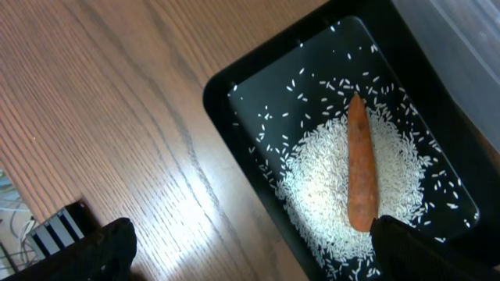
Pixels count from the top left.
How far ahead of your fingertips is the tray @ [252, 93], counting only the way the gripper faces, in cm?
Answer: 18.7
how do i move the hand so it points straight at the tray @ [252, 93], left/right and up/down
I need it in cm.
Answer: 0.1 right, then 0.1 up
